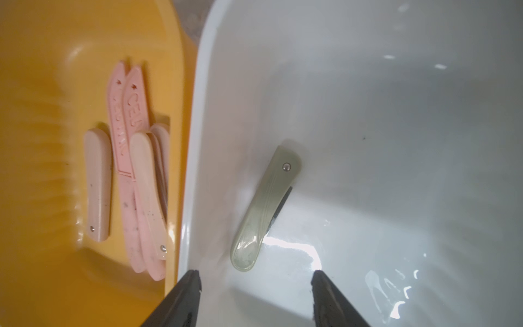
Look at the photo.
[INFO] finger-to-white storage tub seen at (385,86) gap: 5.3 inches.
